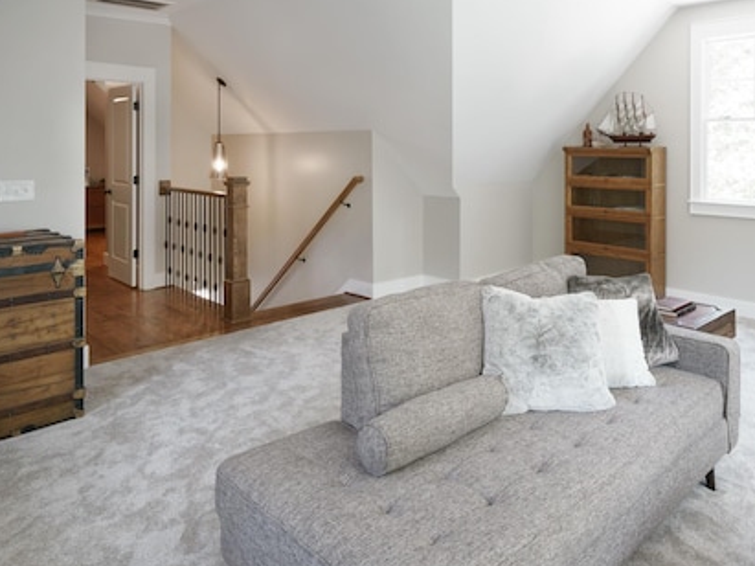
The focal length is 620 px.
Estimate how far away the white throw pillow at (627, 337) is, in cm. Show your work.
Endpoints: (618, 298), (632, 388)
Physical size ~ 35.7 cm
Size in the image = sqrt((632 - 618)**2 + (388 - 298)**2) = 91 px
Distance = focal length * physical size / size in the image = 620 * 35.7 / 91 = 243.2 cm
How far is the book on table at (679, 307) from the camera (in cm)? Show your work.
Endpoints: (657, 302), (696, 307)
Physical size ~ 21.5 cm
Size in the image = sqrt((696 - 657)**2 + (307 - 302)**2) = 39 px
Distance = focal length * physical size / size in the image = 620 * 21.5 / 39 = 341.8 cm
